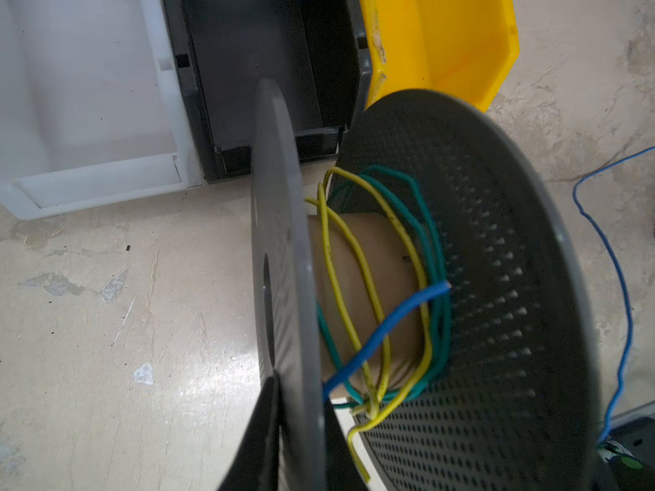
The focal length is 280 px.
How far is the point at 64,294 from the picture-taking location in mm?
192

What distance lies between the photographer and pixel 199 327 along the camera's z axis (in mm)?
226

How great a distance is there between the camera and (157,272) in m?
0.213

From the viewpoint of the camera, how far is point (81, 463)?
0.663 ft

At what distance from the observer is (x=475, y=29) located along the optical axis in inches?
9.25

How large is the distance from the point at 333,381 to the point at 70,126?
0.832 ft

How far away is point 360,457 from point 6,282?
329 mm

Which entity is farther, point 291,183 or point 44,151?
point 44,151

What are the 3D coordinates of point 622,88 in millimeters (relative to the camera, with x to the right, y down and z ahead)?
(356, -180, 376)

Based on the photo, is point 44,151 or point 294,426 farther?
point 44,151

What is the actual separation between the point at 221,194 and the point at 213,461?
0.217 m

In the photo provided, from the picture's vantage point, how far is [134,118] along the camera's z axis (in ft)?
0.659

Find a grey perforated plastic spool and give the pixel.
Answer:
[493, 298]

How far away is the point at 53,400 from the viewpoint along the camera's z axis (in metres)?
0.193

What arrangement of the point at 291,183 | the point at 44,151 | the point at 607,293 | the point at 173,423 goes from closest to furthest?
the point at 291,183
the point at 44,151
the point at 173,423
the point at 607,293

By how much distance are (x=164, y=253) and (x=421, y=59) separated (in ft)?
0.977

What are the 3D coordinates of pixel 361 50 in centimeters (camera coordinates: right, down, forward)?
(2.1, -11.8, 17.8)

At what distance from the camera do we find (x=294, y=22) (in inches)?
9.34
